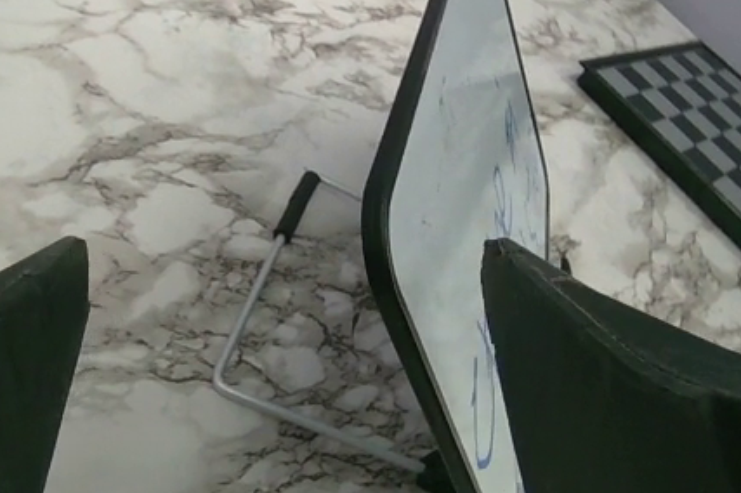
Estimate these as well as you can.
forward reach from the jaw tips to the board seen at x=459, y=181	6.7 cm
the board seen at x=459, y=181 horizontal side vs hand	right
